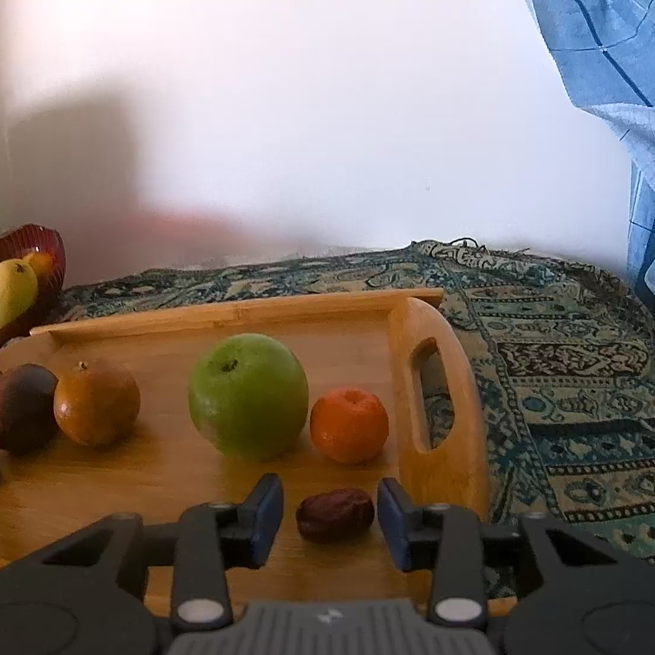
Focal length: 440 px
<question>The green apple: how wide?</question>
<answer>A gripper closing on the green apple needs an opening of about 0.056 meters.</answer>
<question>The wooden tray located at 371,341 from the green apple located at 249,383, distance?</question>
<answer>The distance from the wooden tray located at 371,341 to the green apple located at 249,383 is 0.134 meters.</answer>
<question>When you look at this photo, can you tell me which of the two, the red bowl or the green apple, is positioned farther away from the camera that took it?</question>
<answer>Depth comparison of the red bowl and the green apple: the farther is the red bowl.</answer>
